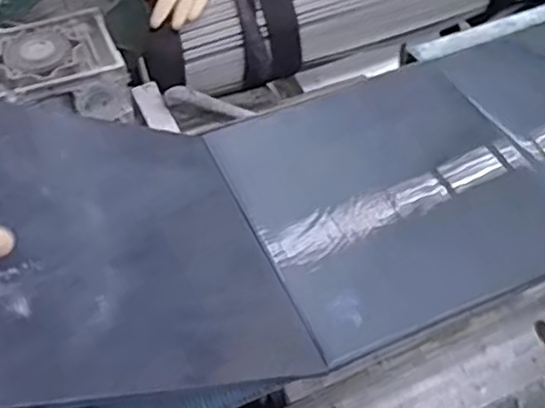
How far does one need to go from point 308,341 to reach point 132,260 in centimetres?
17.0

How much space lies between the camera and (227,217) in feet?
2.22

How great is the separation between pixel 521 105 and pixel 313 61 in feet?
1.34

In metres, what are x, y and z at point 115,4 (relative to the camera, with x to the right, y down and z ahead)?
(-0.194, -0.248, 0.833)

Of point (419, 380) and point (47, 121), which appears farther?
point (419, 380)

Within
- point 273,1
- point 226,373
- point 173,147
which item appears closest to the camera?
point 226,373

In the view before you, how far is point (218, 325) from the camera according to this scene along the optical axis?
55.3 centimetres

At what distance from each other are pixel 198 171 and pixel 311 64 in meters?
0.50

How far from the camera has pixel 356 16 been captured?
107.9 centimetres

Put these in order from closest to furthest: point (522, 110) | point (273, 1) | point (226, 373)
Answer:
point (226, 373), point (522, 110), point (273, 1)

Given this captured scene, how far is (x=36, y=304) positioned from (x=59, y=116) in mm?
238

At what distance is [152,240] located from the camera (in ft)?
1.93

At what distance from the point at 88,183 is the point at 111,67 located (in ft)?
0.66

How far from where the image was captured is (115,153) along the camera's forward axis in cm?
65.8

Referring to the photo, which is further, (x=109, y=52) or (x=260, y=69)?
(x=260, y=69)

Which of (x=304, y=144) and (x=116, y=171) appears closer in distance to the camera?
(x=116, y=171)

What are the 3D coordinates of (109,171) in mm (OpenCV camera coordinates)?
(-151, -31, 631)

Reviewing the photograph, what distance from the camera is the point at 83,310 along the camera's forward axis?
1.615ft

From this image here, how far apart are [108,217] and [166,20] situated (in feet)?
1.74

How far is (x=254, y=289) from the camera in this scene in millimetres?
617

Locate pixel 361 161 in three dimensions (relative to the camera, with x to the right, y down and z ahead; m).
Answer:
(0.103, -0.050, 0.791)

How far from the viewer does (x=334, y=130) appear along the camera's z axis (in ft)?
2.59

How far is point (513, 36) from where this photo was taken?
0.86 meters
